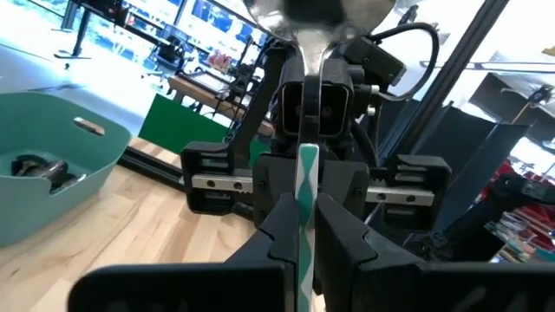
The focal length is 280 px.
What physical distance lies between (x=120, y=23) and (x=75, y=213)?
394.1cm

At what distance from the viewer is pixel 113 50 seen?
3.795 metres

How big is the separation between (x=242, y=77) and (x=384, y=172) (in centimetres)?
207.4

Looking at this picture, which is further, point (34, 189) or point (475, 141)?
point (475, 141)

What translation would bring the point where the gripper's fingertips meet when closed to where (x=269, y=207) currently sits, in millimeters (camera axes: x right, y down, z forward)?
(-17, 13, 74)

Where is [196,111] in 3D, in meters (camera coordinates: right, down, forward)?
(-0.556, -0.315, 1.860)

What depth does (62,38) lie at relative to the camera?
3739 mm

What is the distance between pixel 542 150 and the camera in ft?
11.813

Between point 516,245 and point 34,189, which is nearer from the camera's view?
point 34,189

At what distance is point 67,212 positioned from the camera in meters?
0.446

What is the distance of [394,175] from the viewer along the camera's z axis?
0.192 metres

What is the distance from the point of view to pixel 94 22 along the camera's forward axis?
366.1 centimetres

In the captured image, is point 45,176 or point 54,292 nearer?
point 54,292

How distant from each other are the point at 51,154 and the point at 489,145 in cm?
324.2

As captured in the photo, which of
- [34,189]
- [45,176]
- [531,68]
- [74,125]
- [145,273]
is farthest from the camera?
[531,68]

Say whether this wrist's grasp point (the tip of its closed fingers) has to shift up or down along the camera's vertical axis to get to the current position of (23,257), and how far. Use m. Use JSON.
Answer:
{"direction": "down", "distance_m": 0.106}

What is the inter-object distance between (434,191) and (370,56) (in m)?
0.120

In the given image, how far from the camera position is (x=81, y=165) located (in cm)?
54.2

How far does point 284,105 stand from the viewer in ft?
0.630

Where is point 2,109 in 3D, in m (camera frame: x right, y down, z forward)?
(-0.441, -0.078, 0.442)

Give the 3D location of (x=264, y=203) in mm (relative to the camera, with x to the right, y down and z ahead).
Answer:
(-11, 29, 185)

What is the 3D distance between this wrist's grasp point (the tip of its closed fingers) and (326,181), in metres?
0.065

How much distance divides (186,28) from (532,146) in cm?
495.6

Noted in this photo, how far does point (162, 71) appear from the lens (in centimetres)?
397.6

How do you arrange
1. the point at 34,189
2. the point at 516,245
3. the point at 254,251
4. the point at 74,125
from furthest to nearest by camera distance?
1. the point at 516,245
2. the point at 74,125
3. the point at 34,189
4. the point at 254,251

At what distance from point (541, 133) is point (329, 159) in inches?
196.32

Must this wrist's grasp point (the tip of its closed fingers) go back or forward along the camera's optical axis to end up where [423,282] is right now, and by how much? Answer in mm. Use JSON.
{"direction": "back", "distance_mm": 74}
